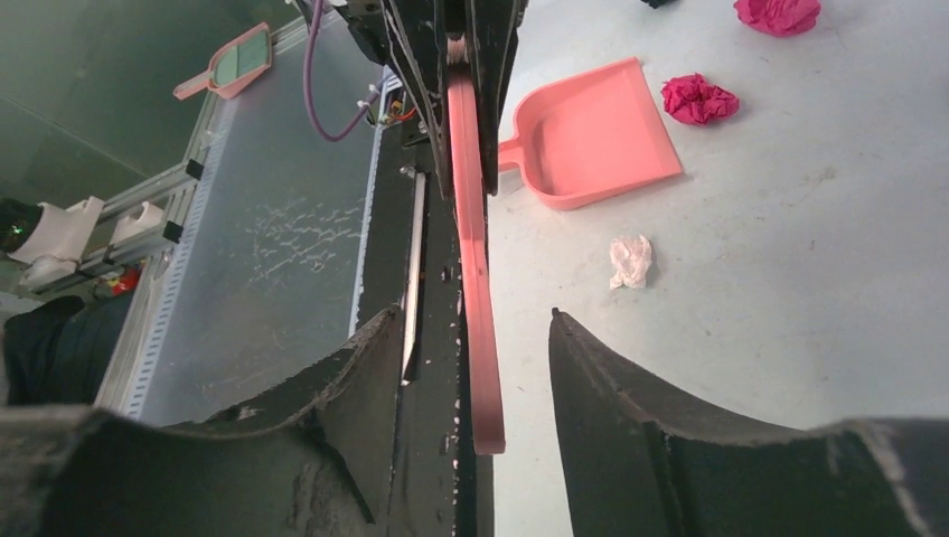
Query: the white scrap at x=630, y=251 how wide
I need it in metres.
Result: about 0.028 metres
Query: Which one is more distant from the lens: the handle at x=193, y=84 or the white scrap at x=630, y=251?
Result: the handle
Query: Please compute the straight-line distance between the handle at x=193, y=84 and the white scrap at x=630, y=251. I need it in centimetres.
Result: about 93.9 centimetres
